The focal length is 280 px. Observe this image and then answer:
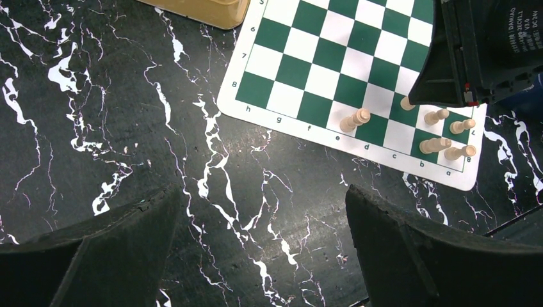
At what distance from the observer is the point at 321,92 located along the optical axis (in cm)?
33.2

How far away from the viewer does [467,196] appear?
34.2cm

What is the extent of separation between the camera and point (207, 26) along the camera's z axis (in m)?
0.325

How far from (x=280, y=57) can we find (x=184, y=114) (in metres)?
0.132

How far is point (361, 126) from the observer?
33.4cm

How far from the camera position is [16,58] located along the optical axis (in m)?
0.292

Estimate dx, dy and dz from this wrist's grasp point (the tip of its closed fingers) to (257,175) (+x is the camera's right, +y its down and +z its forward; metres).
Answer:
(-0.007, 0.004, 0.161)

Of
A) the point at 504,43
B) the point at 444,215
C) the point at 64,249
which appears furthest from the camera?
the point at 444,215

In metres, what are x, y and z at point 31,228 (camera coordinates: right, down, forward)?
(-0.236, 0.072, 0.274)

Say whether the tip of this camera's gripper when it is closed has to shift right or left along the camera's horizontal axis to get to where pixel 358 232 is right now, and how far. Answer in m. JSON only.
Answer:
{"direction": "right", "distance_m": 0.045}

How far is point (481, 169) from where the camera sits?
350mm

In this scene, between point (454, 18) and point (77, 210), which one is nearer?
point (454, 18)

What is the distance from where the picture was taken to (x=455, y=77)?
0.227 metres

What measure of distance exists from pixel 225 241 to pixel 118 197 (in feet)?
0.397

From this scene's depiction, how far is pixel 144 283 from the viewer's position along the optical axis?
0.347ft

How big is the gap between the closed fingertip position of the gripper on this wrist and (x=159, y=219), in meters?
0.054

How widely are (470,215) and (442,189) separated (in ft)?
0.163

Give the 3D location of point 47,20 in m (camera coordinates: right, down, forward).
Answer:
(-0.242, -0.150, 0.301)

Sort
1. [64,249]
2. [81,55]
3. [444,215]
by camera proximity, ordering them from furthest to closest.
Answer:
1. [444,215]
2. [81,55]
3. [64,249]

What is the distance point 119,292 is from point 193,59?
27.9cm

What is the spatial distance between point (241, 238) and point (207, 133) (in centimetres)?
12.1

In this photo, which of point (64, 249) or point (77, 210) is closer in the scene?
point (64, 249)

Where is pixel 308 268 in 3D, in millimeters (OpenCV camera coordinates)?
(46, 125, 305)

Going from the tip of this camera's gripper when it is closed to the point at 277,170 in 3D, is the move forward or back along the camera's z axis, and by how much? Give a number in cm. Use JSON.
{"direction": "forward", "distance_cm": 16.5}

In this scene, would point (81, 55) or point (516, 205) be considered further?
point (516, 205)

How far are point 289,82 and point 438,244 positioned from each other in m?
0.282

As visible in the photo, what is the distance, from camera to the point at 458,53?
0.720ft
